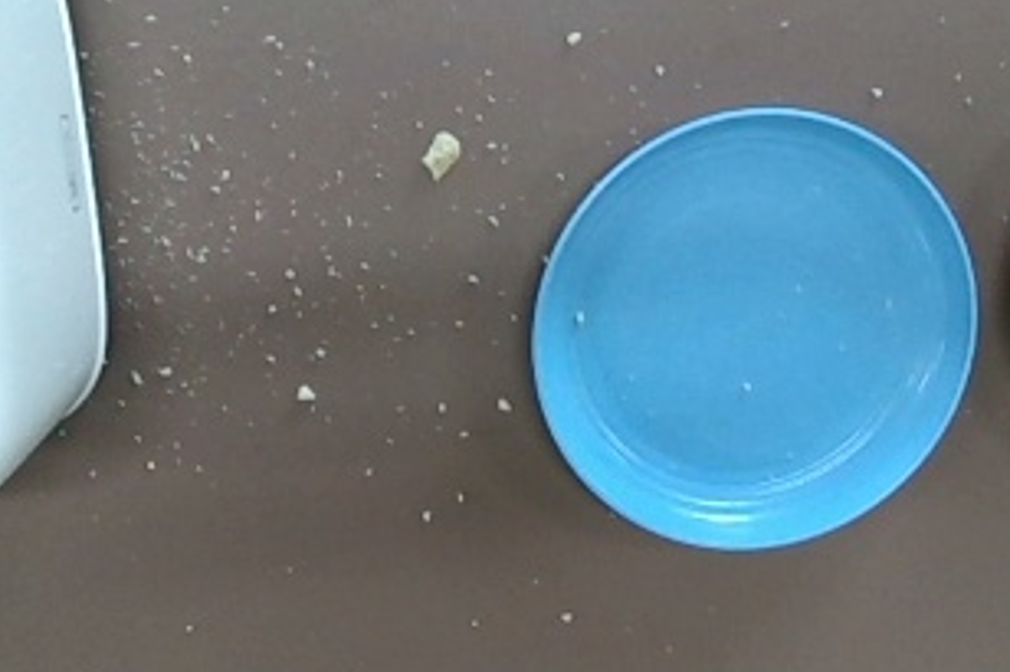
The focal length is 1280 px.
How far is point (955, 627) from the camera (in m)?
0.617
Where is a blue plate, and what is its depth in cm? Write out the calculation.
Position in the image: (752, 329)
Endpoints: (754, 109), (754, 549)
Apparent size = 549 - 109 = 440 px
Actual size ≈ 19.7 cm
Distance = focal length * actual size / apparent size = 1280 * 19.7 / 440 = 57.3 cm
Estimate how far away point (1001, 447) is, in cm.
59.9
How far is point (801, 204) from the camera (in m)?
0.558
